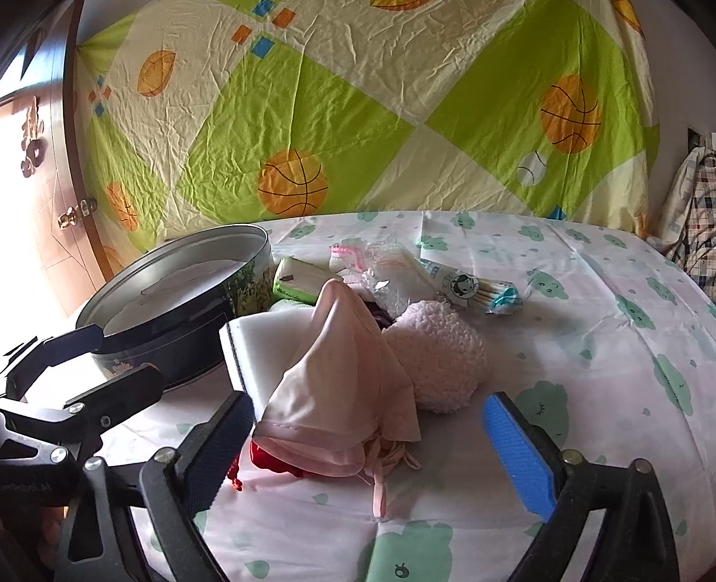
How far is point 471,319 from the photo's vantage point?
0.801ft

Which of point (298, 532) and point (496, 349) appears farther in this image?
point (496, 349)

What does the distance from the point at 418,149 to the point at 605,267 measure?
0.36 meters

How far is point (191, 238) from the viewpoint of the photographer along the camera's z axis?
0.40 m

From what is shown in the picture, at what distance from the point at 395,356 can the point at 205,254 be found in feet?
1.22

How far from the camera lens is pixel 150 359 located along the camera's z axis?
0.628 ft

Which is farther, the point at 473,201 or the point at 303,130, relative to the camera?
the point at 473,201

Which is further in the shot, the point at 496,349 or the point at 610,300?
the point at 610,300

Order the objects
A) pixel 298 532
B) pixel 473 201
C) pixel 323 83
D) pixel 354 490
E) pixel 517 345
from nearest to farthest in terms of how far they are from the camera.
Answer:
1. pixel 298 532
2. pixel 354 490
3. pixel 517 345
4. pixel 323 83
5. pixel 473 201

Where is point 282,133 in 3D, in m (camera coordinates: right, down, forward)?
(-0.141, -0.295, 0.473)

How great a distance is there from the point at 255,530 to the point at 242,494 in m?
0.03

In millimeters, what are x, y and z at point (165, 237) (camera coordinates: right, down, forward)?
(-528, -156, 665)

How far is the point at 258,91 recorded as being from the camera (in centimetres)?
42.9

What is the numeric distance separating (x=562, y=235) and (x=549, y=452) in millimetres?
465

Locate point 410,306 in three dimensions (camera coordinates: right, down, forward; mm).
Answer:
(37, 11, 202)

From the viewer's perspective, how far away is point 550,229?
1.376 ft

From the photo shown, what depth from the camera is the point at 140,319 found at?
316mm

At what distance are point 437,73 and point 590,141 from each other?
1.026ft

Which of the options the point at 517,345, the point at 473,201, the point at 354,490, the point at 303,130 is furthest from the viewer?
the point at 473,201

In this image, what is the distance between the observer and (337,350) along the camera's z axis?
0.13m

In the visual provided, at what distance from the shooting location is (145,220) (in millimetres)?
635

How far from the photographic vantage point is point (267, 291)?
0.28 meters

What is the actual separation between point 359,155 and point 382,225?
0.455 feet
